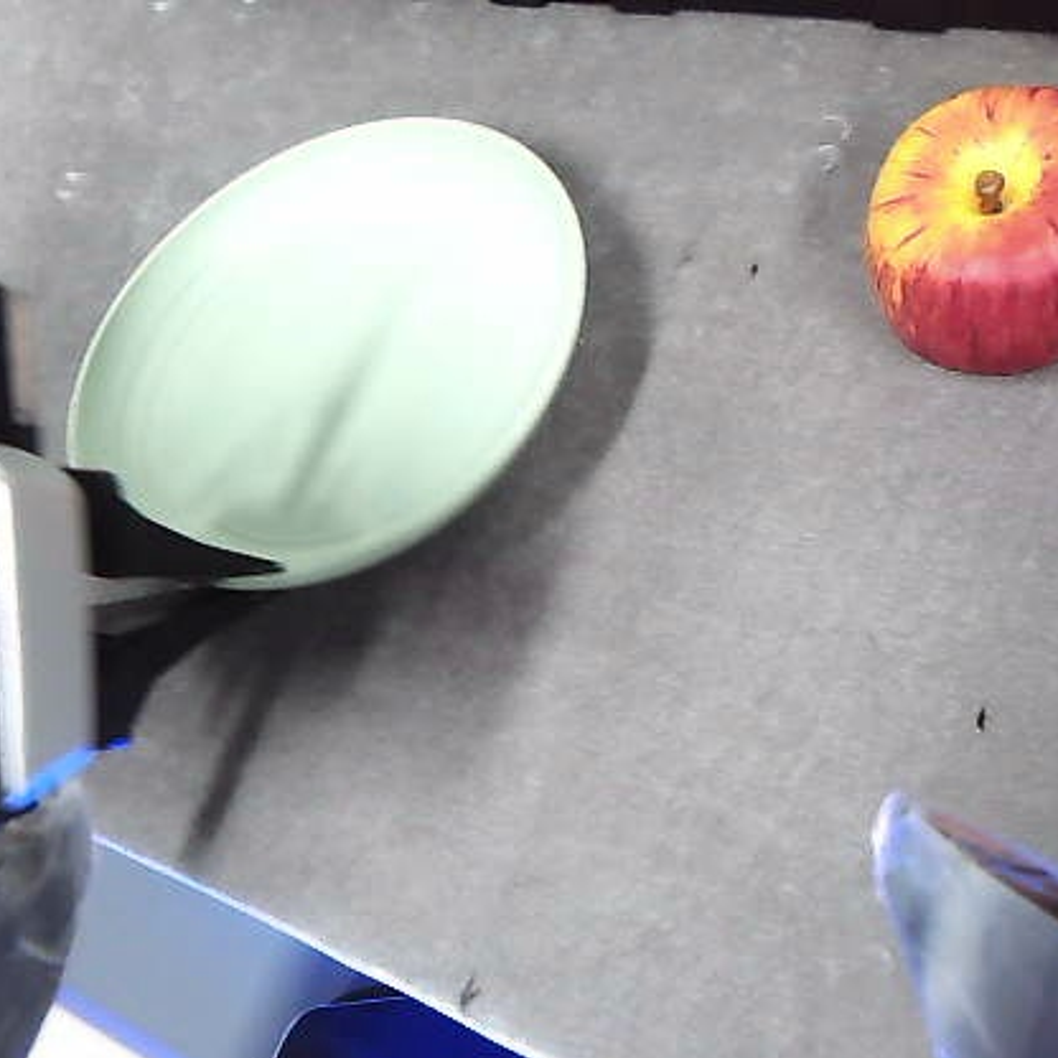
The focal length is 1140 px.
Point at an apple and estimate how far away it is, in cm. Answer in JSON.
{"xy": [1005, 227], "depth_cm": 28.8}
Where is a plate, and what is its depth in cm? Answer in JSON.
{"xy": [349, 334], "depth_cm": 43.2}
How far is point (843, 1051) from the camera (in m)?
0.293
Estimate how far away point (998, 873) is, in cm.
11.1
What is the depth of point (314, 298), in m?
0.444
